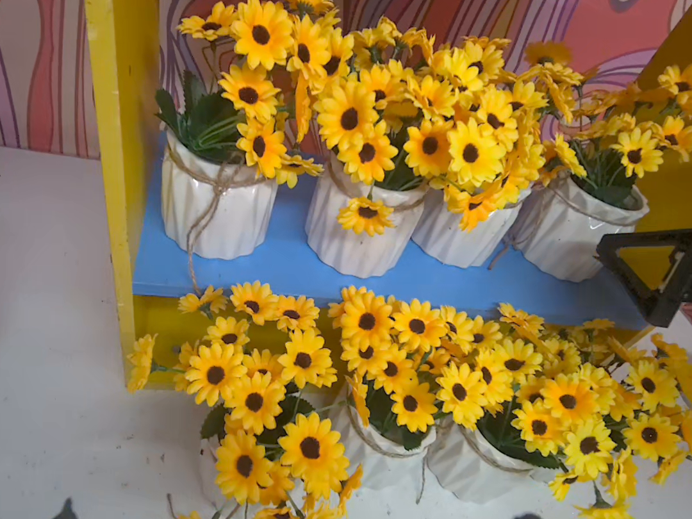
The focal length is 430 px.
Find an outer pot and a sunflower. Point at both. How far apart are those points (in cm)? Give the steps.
Outer pot: pixel (234, 232), depth ≈ 32.7 cm
Sunflower: pixel (260, 32), depth ≈ 24.0 cm
Offset across the image ≈ 9.6 cm
Depth offset = 32.7 − 24.0 = 8.7 cm
Distance = √(offset across the image² + depth offset²) = √(9.6² + 8.7²) = 13.0 cm
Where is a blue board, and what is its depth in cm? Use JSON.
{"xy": [282, 264], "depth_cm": 35.9}
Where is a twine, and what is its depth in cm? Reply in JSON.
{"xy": [222, 184], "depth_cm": 29.5}
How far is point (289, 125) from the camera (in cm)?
31.6
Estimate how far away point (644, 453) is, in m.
0.349
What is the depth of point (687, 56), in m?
0.408
